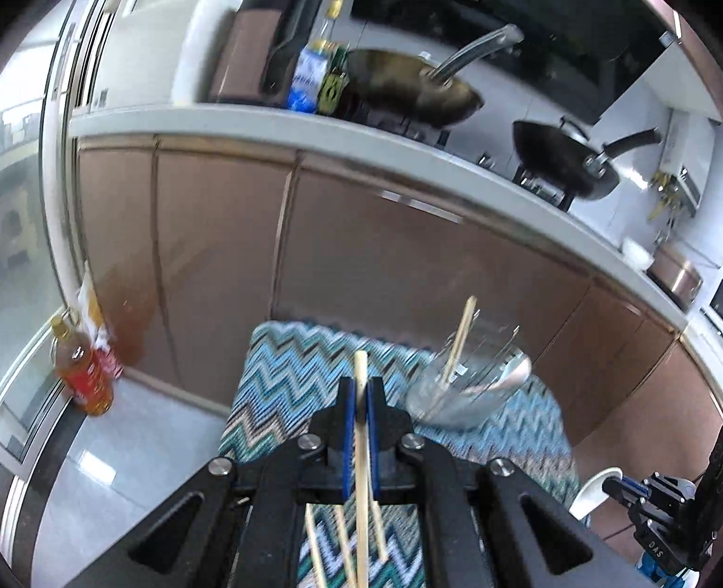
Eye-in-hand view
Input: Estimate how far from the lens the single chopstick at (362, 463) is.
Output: Around 4.4 inches.
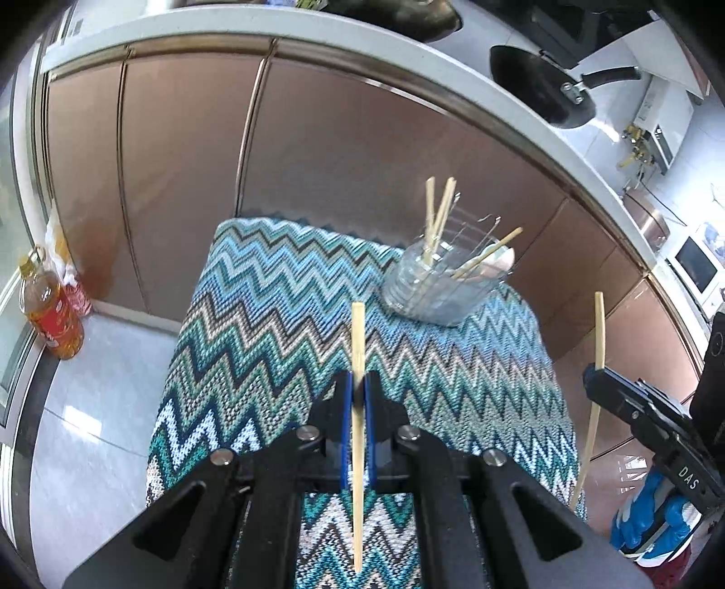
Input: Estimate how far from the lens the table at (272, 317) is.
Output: Around 12.2 inches.
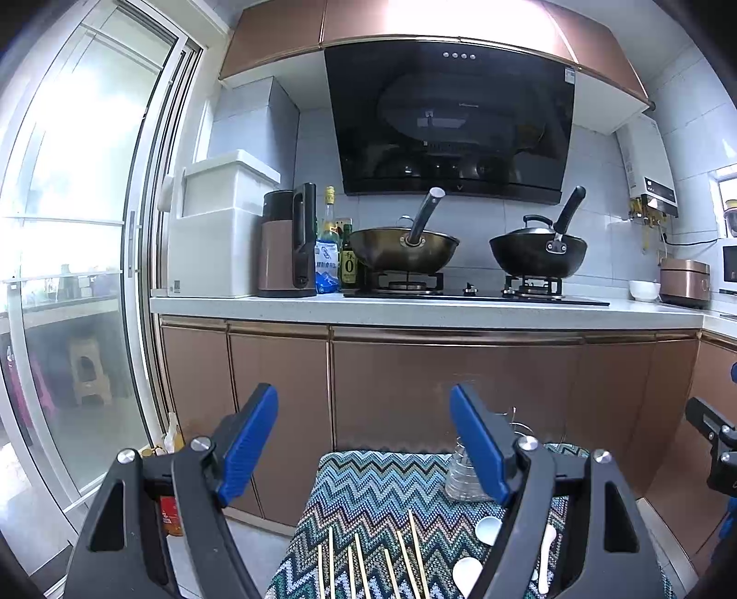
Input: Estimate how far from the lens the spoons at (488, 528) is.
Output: Around 12.6 inches.
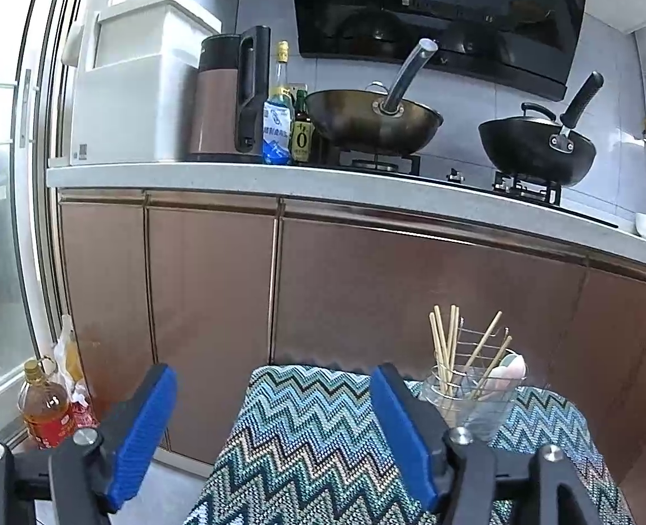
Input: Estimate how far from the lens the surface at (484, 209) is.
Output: Around 19.0 inches.
